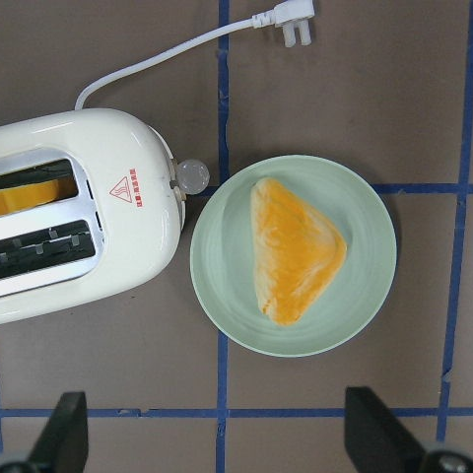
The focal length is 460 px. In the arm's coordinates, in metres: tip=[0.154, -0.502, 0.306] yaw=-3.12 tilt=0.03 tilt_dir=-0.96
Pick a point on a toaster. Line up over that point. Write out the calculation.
Toaster: pixel (128, 266)
Spot straight below the gripper: (197, 271)
Gap right in the image ~ -0.047 m
Gap up in the image ~ 0.026 m
Image right, in the arm's axes = (cos(yaw), sin(yaw)) = (cos(-3.12), sin(-3.12)) = (-1.000, -0.022)
Image up, in the arm's axes = (-sin(yaw), cos(yaw)) = (0.022, -1.000)
Move = gap right * image right + gap up * image up = -0.047 * (-1.000, -0.022) + 0.026 * (0.022, -1.000) = (0.048, -0.025) m
New position = tip + move = (0.154, -0.502) + (0.048, -0.025) = (0.202, -0.527) m
Length of the move = sqrt(0.048**2 + (-0.025)**2) = 0.054 m
Lined up already (within 0.02 m)? 0.054 >= 0.02, so no
